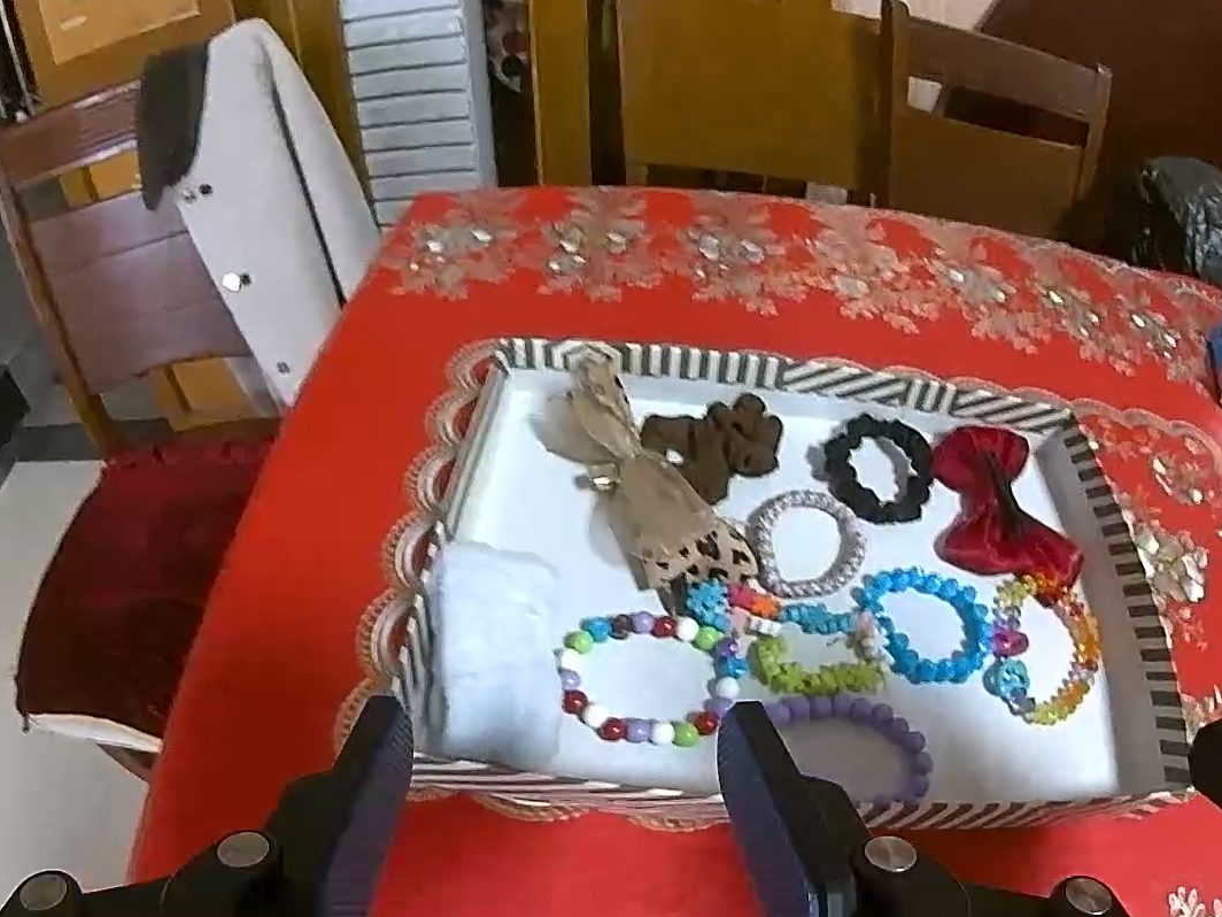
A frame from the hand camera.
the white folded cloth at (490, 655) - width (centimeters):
4.6
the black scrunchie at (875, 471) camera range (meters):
0.343
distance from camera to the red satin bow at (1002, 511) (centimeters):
30.6
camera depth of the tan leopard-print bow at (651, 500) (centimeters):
29.7
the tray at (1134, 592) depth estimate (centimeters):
26.0
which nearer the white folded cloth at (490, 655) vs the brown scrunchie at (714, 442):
white folded cloth
